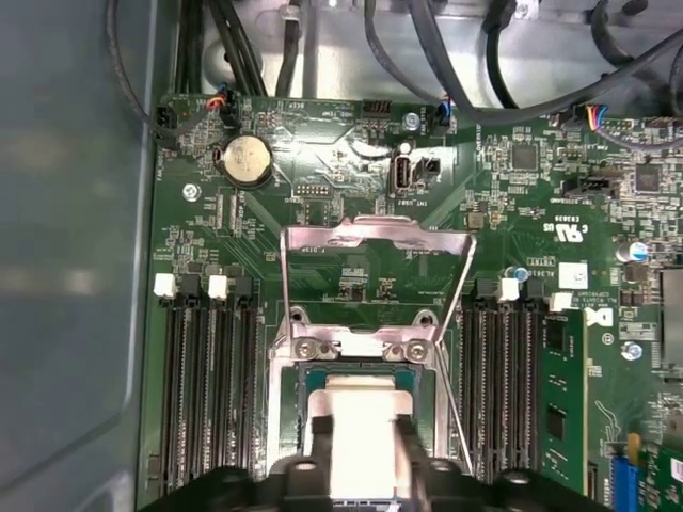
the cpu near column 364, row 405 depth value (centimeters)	17
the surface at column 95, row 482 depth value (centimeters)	15
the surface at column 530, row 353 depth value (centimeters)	18
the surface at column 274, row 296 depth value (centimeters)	18
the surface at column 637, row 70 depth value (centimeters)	19
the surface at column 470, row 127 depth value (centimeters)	19
